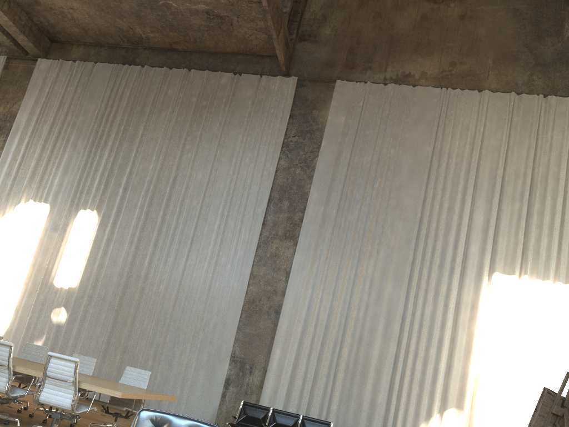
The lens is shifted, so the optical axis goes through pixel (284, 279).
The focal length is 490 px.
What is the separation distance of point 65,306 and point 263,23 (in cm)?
821

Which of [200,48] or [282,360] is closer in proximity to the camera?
[282,360]

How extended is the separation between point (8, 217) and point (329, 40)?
9476 mm

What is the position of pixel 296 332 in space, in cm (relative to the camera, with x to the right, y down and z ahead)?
(26, 113, 1048)

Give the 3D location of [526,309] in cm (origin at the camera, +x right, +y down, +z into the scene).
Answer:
(484, 61, 977)

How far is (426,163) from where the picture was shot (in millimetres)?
10918

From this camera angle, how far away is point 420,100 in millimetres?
11341

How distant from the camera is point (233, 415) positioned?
411 inches

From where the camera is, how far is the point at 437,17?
474 inches

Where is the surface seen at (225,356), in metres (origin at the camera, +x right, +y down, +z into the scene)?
(-1.29, 1.67, 10.66)

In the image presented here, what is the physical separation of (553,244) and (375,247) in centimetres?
356

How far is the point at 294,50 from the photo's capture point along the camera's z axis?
12572 millimetres

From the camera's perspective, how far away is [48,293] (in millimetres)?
11899

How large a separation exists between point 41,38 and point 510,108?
12.7 meters

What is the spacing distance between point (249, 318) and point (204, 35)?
290 inches

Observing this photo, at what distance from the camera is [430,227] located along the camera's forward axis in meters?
10.5

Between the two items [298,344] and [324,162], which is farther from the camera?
[324,162]

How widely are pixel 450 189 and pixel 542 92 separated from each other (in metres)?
3.17

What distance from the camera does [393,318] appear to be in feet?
33.3

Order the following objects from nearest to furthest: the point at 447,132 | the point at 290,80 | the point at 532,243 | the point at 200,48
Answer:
the point at 532,243 < the point at 447,132 < the point at 290,80 < the point at 200,48

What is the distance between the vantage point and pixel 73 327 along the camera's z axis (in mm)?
11523

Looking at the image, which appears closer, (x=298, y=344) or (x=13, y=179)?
(x=298, y=344)

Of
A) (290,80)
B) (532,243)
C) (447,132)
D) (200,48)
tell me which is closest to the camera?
(532,243)
